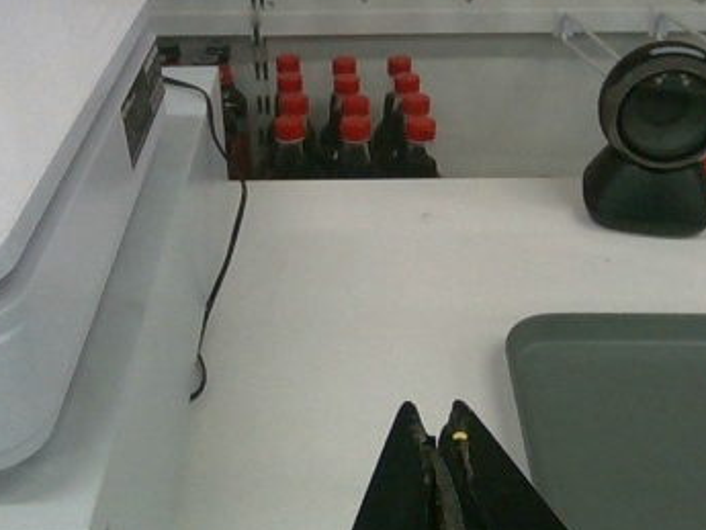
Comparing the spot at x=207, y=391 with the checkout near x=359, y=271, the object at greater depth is the checkout near x=359, y=271.
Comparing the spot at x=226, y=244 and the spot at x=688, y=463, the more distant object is the spot at x=226, y=244.
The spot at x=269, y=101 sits 1.086 m from the camera.
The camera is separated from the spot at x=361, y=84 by 1.038 m.
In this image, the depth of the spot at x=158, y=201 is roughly 0.432 m.
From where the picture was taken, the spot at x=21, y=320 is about 0.244 m away.
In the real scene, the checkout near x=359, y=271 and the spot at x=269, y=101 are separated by 0.566 m, point to point.
